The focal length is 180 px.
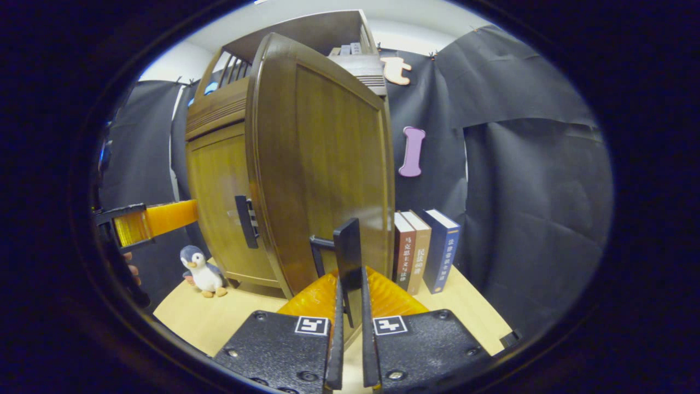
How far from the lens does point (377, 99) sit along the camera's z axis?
26.3 centimetres

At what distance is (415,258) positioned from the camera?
431mm

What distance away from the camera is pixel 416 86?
2.609 ft

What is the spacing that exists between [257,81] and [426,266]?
2.098 ft

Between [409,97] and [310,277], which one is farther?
[409,97]

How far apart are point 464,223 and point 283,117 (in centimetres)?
117.9

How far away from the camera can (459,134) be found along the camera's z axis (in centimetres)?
86.4

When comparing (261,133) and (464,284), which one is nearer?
(261,133)

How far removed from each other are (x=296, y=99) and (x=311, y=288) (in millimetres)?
166

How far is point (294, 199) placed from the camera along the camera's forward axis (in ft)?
0.446

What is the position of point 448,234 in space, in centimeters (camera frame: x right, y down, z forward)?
(24.4, 9.5, 38.5)

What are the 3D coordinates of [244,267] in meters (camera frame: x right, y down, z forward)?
(-0.330, 0.236, 0.434)

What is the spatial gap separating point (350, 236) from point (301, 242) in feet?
0.160

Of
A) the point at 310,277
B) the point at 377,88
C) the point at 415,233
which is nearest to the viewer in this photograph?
the point at 310,277

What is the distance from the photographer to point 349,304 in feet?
0.382

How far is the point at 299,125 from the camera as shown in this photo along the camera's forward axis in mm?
130

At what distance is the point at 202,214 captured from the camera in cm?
36.8

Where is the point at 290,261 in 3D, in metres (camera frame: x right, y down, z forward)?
(-0.051, 0.058, 0.133)

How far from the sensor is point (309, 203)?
150 millimetres

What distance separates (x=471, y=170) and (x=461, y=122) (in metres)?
0.321

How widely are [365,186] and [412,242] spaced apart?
25.4cm

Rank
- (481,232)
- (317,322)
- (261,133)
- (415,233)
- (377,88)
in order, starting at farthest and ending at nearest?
(481,232) → (415,233) → (377,88) → (261,133) → (317,322)

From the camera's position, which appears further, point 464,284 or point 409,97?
point 409,97
